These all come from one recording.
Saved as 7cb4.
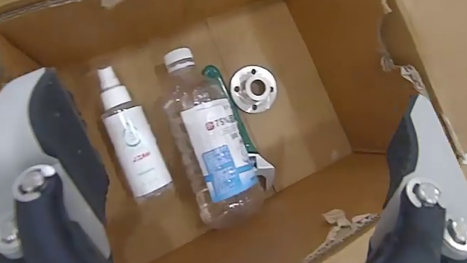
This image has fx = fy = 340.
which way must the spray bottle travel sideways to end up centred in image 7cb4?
right
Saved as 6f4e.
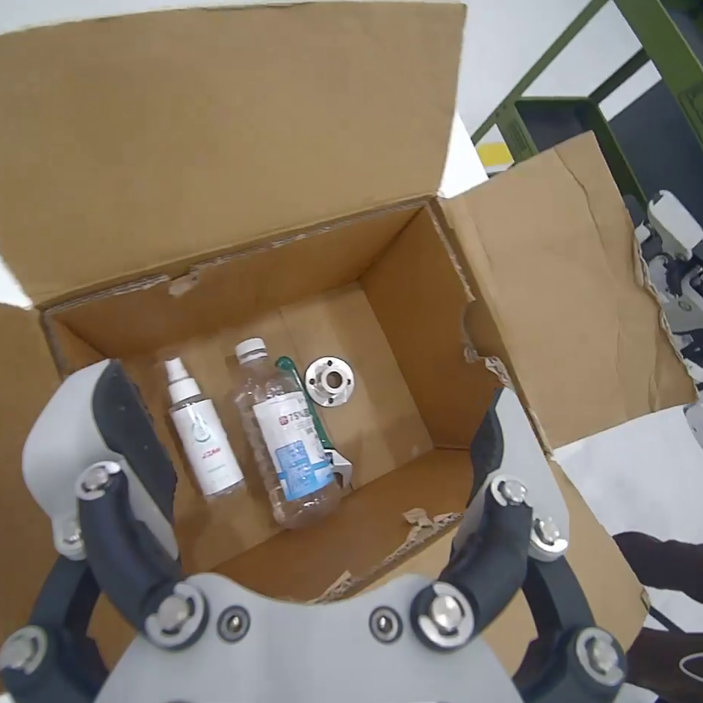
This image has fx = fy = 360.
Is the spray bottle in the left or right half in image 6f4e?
left
